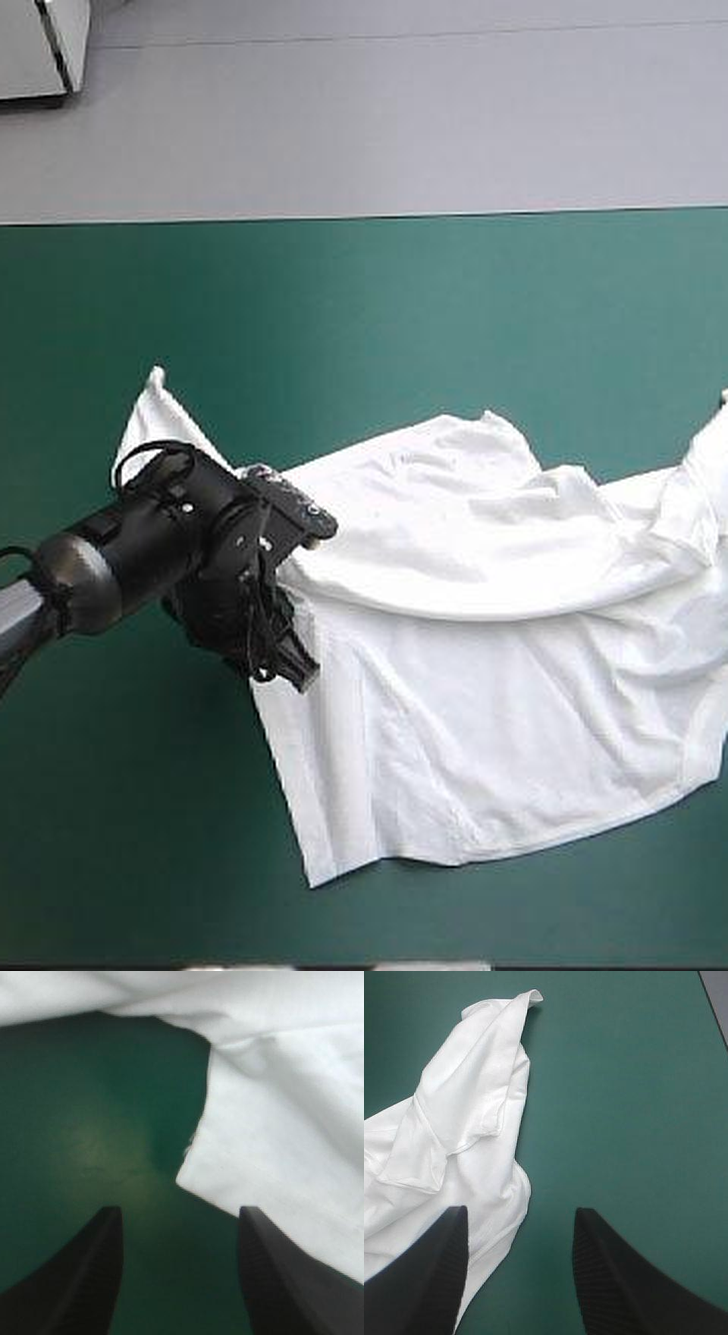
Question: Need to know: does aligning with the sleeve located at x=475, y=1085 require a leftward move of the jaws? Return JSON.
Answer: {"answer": true}

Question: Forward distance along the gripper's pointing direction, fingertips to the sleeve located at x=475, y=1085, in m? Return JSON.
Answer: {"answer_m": 0.271}

